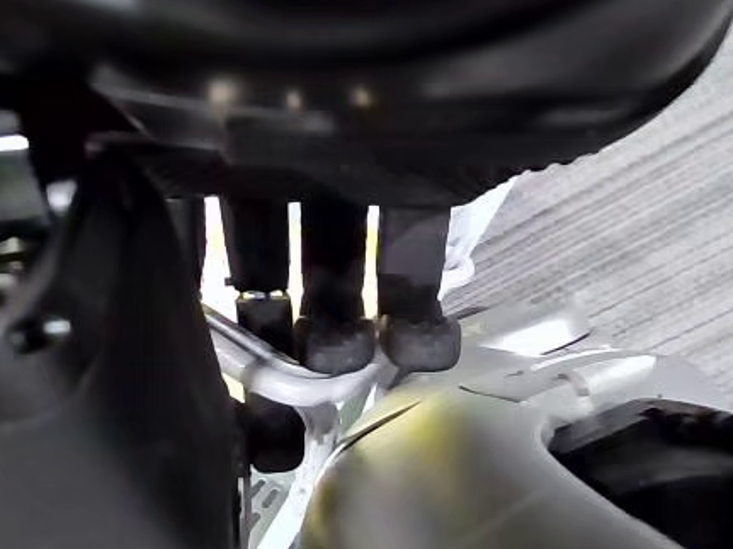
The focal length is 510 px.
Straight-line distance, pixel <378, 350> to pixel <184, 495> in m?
0.068 meters.
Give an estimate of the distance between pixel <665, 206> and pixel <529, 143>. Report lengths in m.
0.670 meters.
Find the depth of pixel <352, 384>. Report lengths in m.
0.127 meters.
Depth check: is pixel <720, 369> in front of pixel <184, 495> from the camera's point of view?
No.
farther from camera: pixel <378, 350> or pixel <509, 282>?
Pixel <509, 282>.
